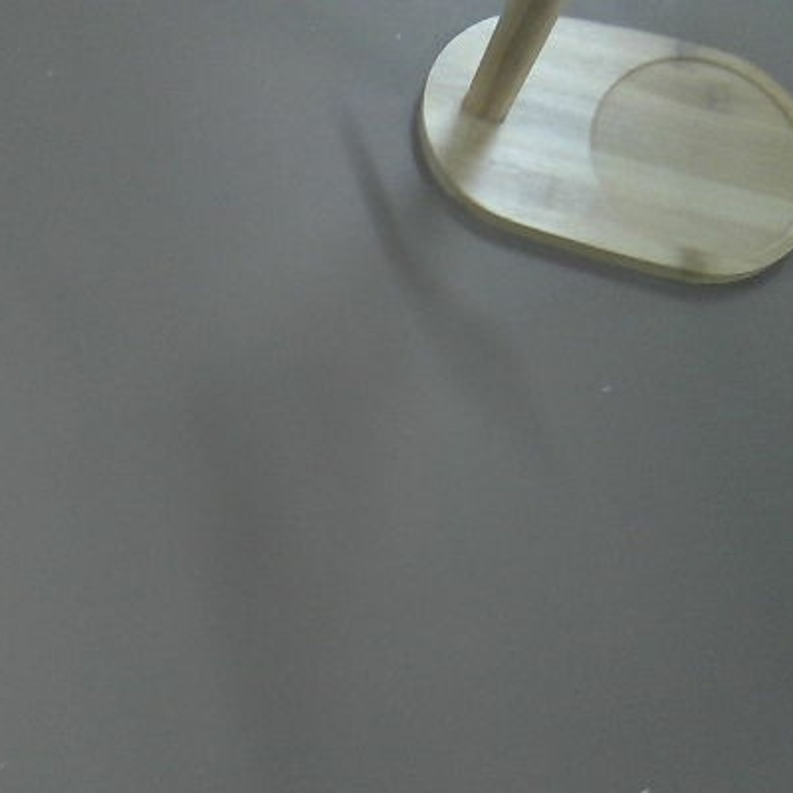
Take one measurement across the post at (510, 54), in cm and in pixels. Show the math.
Real size ≈ 2.3 cm
Edge pixels: (490, 44), (532, 65)
Size in the image = √((532 - 490)² + (65 - 44)²) = 47 px
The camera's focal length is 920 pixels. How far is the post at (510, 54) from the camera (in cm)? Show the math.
Depth = focal length · real size / size in the image = 920 · 2.3 / 47 = 45.0 cm
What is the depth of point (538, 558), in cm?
42.9
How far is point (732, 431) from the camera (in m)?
0.453
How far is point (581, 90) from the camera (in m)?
0.478
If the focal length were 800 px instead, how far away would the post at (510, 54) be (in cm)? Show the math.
Depth = focal length · real size / size in the image = 800 · 2.3 / 47 = 39.1 cm
